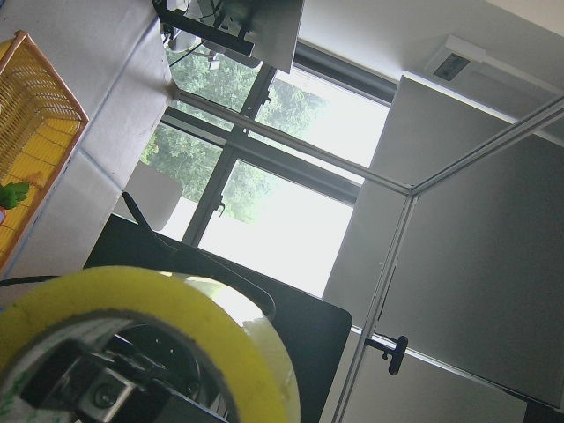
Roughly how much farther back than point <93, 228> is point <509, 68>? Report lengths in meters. 1.26
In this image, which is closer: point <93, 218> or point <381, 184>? point <93, 218>
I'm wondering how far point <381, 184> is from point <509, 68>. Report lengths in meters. 1.65
